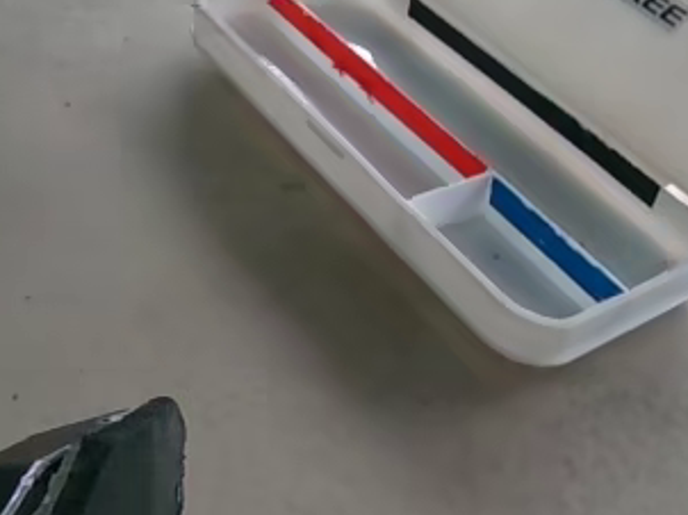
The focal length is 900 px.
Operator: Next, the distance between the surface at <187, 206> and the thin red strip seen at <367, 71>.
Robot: Roughly 8.2 cm.
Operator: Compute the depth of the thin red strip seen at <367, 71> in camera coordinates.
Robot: Roughly 31.9 cm.
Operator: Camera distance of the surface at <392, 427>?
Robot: Roughly 23.1 cm.
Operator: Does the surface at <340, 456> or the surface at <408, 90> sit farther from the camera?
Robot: The surface at <408, 90>.
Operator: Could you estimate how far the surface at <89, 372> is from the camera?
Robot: Roughly 24.0 cm.
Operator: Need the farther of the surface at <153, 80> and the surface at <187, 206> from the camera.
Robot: The surface at <153, 80>.
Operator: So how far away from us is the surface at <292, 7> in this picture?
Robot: Roughly 33.9 cm.
